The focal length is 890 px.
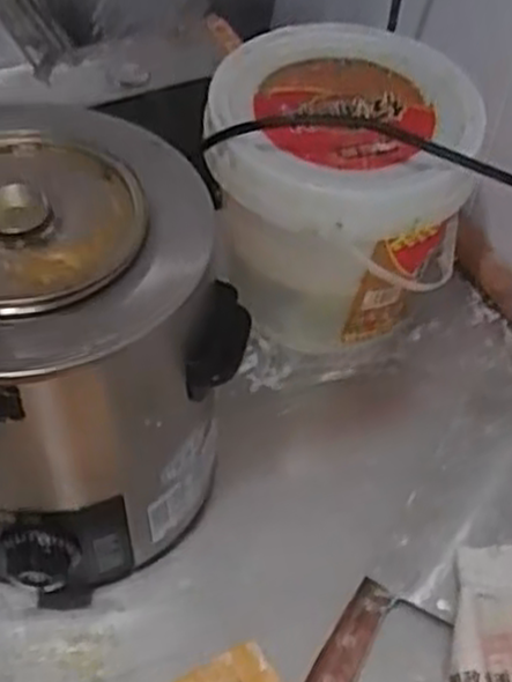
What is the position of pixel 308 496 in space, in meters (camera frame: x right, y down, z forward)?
(0.044, 0.132, 0.743)

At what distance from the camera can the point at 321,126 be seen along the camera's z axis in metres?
0.72

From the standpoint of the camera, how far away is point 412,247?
0.74 m

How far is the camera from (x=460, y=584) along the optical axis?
67.9cm

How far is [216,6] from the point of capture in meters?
1.06

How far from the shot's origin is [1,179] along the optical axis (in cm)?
57.7

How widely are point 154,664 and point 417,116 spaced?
1.606 feet

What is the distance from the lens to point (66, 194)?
1.869 ft

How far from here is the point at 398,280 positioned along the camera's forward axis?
77.7cm

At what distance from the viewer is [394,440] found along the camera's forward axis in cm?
77.6

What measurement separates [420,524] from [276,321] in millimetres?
222

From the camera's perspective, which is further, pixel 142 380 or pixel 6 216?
pixel 142 380

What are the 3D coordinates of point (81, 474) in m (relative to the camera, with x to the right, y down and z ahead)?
(-0.131, 0.101, 0.670)

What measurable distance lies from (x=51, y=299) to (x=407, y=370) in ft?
1.41

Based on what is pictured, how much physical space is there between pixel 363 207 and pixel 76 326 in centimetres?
26.5

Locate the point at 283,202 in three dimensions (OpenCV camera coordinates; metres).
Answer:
(0.022, -0.106, 0.710)

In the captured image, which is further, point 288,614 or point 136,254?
point 288,614

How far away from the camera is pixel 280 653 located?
638mm

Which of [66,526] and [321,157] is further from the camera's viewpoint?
[321,157]

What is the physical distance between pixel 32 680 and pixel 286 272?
37.7cm

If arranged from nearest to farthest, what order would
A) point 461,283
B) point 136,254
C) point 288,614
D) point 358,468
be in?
point 136,254
point 288,614
point 358,468
point 461,283

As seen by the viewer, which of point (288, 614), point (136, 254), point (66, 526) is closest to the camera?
point (136, 254)

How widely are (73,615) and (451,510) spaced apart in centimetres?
31.6
